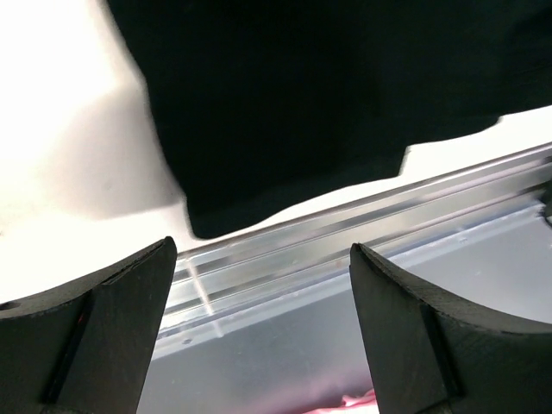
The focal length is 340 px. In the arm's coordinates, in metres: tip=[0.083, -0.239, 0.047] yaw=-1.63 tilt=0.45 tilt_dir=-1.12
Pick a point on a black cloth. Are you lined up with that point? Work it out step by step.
Black cloth: pixel (320, 103)
Going straight down, the gripper lands at: (238, 205)
Error right in the image ≈ 0.041 m
Error up in the image ≈ 0.049 m
Image right, in the arm's axes = (cos(yaw), sin(yaw)) = (cos(-1.63), sin(-1.63)) = (-0.059, -0.998)
Image up, in the arm's axes = (-sin(yaw), cos(yaw)) = (0.998, -0.059)
Move = error right × image right + error up × image up = 0.041 × (-0.059, -0.998) + 0.049 × (0.998, -0.059) = (0.046, -0.044) m
Goal = tip + move = (0.083, -0.239) + (0.046, -0.044) = (0.129, -0.283) m
Length of the move = √(0.046² + (-0.044)²) = 0.064 m
Lined up (within 0.02 m)? 0.064 ≥ 0.02, so no
